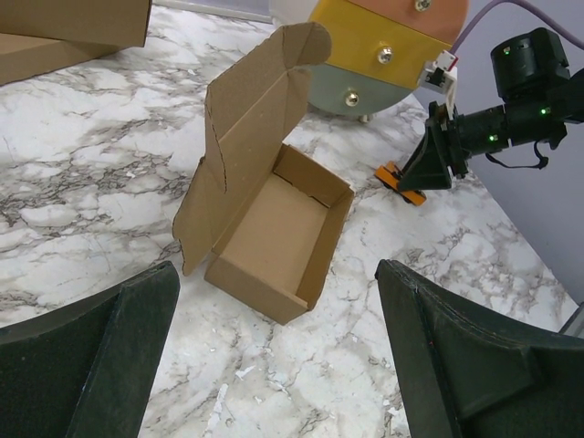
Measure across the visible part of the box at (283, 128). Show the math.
True size ≈ 26.1 cm
Endpoints: (240, 300), (310, 23)
Apparent size = √((310 − 240)² + (300 − 23)²) = 286 px
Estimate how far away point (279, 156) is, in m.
0.433
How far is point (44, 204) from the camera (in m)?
0.308
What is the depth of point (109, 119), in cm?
38.6
